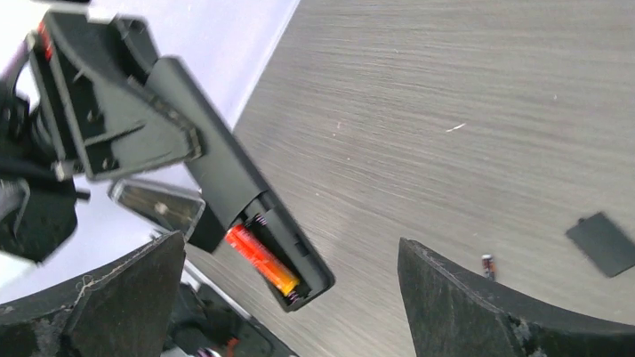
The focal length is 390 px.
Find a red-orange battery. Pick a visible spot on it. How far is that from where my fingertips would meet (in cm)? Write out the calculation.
Where the fingertips would meet: pixel (288, 247), depth ≈ 14.9 cm
Red-orange battery: pixel (240, 238), depth ≈ 19.3 cm
Forward = object depth - fingertip depth = 19.3 - 14.9 = 4.4 cm
Right of the fingertips ≈ -2.5 cm
Down from the fingertips ≈ 0.1 cm
Total distance = sqrt(forward^2 + right^2 + down^2) = sqrt(4.4^2 + (-2.5)^2 + 0.1^2) = 5.1 cm
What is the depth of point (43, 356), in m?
0.068
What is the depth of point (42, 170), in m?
0.305
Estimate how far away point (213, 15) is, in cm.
74.2
